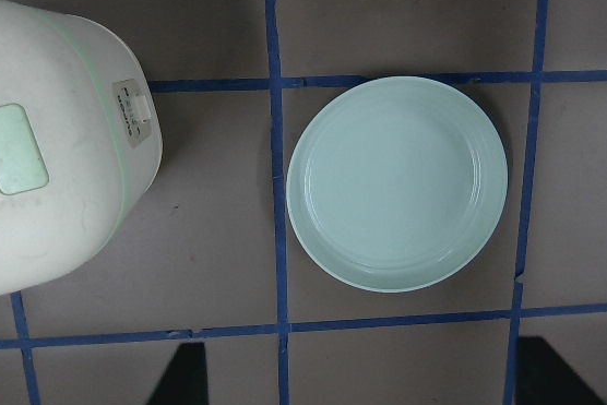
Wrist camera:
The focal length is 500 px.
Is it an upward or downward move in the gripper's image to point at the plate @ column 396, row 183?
up
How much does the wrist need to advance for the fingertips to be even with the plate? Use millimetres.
312
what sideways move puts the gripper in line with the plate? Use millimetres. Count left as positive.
-58
